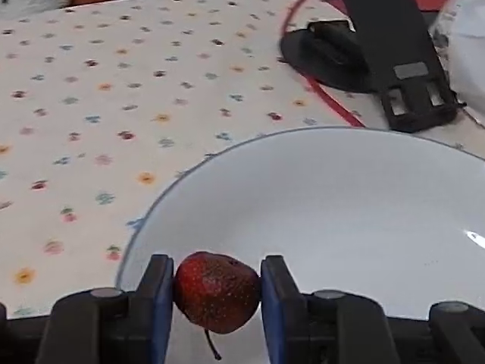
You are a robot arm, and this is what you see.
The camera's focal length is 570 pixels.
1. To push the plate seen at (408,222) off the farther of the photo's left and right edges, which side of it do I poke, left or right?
right
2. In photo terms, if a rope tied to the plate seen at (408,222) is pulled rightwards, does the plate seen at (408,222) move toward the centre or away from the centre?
away from the centre
